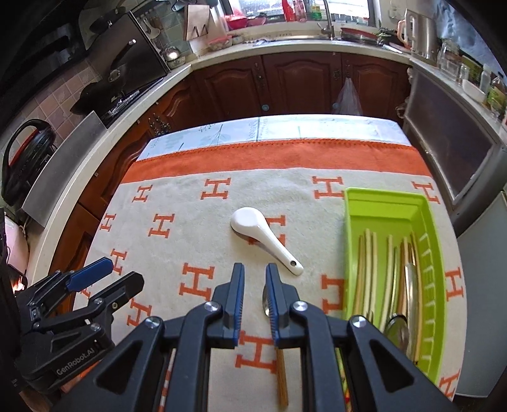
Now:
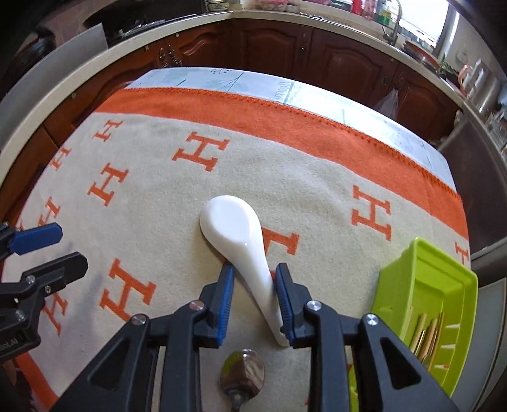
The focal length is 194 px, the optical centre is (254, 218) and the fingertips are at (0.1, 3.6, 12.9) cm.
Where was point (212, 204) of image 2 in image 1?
[235, 215]
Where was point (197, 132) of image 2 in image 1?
[209, 179]
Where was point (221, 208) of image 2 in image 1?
[240, 215]
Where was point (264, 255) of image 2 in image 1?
[270, 230]
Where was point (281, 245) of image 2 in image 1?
[276, 223]
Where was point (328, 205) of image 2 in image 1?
[298, 194]
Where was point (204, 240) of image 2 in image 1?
[235, 233]
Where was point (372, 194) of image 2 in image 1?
[326, 176]
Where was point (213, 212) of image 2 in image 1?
[237, 218]
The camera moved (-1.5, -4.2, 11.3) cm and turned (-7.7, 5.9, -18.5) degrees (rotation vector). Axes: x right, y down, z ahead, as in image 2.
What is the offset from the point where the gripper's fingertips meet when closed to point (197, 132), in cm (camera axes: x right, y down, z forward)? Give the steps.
Same point in image 1: (209, 179)
Lens distortion: too large to triangulate
Estimated depth ≈ 19.1 cm
Right of the camera ≈ -6.2 cm
Down from the camera ≈ -9.4 cm
Offset = (right, down, depth) − fingertips = (-6.2, -9.4, 19.1) − (0.1, 3.6, 12.9) = (-6.3, -13.0, 6.2) cm
Would the fingertips close on that exact spot? no
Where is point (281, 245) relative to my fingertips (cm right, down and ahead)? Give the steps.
Same point in image 1: (276, 223)
Lens distortion: small
Without the rotation = (276, 223) rotated by (7.7, -5.9, 18.5) degrees = (258, 201)
Parallax in y = 201 − 245 = -44 px
Pixels from centre = 201 − 218 = -17 px
Depth = (focal length × move down − pixels from centre × move ahead) ÷ parallax = (194 × (-4.2) − (-17) × 11.3) ÷ (-44) = (-814.8 − (-192.1)) ÷ (-44) = -622.7 ÷ (-44) = 14.2 cm
Right of the camera = (x − centre x) × depth ÷ focal length = (281 − 254) × 14.2 ÷ 194 = 2.0 cm
Down from the camera = (y − centre y) × depth ÷ focal length = (245 − 218) × 14.2 ÷ 194 = 2.0 cm
Offset = (right, down, depth) − fingertips = (2.0, 2.0, 14.2) − (0.1, 3.6, 12.9) = (1.9, -1.6, 1.3) cm
Would the fingertips close on that exact spot? no
